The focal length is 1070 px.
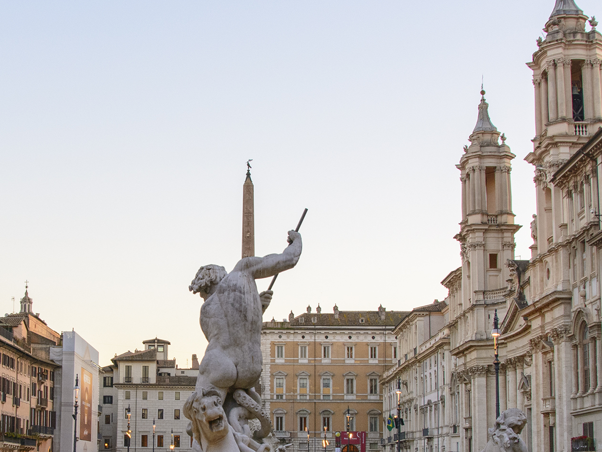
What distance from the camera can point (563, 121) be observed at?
61901 millimetres

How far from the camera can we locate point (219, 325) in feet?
28.7

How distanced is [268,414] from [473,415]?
67.5m

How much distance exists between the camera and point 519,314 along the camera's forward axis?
219 ft

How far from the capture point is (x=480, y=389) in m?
74.3

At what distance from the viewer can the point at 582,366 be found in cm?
5422

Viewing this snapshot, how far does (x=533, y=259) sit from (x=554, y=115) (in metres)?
8.43

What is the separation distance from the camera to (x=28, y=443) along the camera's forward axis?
74.8 m

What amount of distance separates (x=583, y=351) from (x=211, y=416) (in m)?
50.5

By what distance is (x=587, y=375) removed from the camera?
53.2 metres

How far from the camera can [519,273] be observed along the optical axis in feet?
247

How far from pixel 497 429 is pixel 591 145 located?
45.8m

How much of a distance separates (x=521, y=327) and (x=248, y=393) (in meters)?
58.7

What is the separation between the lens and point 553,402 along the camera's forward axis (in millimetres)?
59807

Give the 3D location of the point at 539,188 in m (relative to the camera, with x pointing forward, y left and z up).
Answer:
(63.84, -13.85, 2.09)

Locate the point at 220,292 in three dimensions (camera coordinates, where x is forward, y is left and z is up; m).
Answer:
(8.85, 0.67, -0.55)

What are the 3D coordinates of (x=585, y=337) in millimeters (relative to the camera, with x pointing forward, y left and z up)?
(53569, -14066, -5584)
